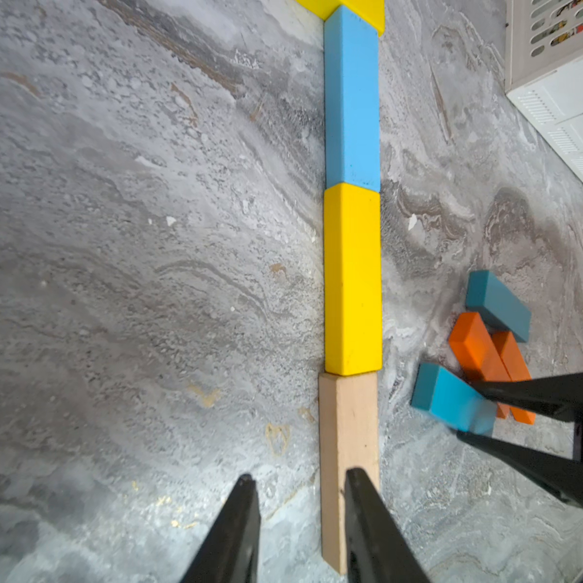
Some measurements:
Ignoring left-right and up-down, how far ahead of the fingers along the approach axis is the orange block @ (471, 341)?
136 millimeters.
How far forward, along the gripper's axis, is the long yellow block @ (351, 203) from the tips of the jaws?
103 millimeters.
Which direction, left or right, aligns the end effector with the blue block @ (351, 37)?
Right.
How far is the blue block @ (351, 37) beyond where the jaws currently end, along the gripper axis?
142 millimeters.
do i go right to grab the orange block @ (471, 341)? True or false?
True.
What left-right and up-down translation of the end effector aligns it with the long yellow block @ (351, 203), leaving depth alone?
24 millimeters right and 54 millimeters up.
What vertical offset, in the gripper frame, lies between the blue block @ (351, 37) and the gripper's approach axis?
124 millimeters up.
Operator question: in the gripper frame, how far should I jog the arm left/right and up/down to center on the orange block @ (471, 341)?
122 millimeters right and 45 millimeters down.
